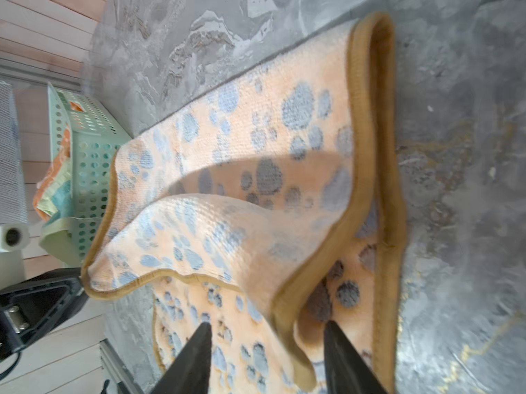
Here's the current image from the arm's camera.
Question: To hold on to the part of the mint-green basket at <100, 135> with a single half-width crop, which side should I cut away, right or left?
Answer: right

Question: Drag the mint-green basket at <100, 135> horizontally toward the nearest side edge of the frame. Which of its sides is at the back, right or left?
Answer: right

